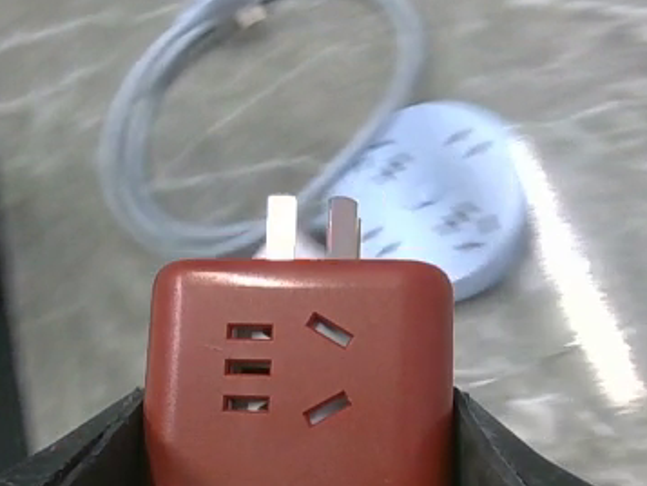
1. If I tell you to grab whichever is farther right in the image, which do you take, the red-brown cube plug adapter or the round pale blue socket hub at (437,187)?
the round pale blue socket hub
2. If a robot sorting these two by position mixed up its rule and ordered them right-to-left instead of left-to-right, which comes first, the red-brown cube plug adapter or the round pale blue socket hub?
the round pale blue socket hub
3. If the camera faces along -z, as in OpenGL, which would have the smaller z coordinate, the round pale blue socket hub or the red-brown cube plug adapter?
the round pale blue socket hub
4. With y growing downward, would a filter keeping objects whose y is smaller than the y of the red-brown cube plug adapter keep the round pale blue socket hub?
yes
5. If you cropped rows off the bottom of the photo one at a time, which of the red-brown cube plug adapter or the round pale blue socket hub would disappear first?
the red-brown cube plug adapter
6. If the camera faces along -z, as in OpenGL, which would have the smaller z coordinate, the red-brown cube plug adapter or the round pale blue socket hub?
the round pale blue socket hub
